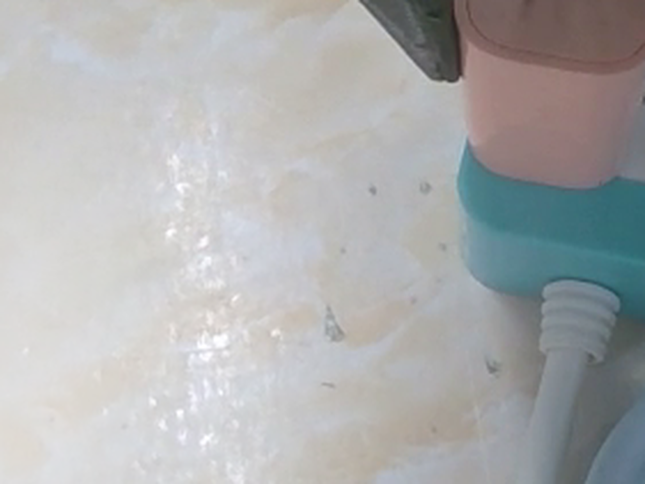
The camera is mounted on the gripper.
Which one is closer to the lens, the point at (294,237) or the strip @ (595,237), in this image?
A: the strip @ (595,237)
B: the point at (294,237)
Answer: A: the strip @ (595,237)
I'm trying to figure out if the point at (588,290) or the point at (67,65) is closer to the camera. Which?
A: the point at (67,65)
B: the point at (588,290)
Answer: B: the point at (588,290)
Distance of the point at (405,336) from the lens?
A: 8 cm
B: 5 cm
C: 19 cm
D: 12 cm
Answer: C: 19 cm
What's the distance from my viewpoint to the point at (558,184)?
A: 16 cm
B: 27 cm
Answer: A: 16 cm
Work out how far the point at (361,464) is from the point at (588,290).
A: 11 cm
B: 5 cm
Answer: B: 5 cm
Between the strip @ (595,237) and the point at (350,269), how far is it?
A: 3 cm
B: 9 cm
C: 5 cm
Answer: C: 5 cm
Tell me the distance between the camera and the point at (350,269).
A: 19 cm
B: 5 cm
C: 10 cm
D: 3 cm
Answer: A: 19 cm
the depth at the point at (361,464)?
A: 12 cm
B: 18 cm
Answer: B: 18 cm
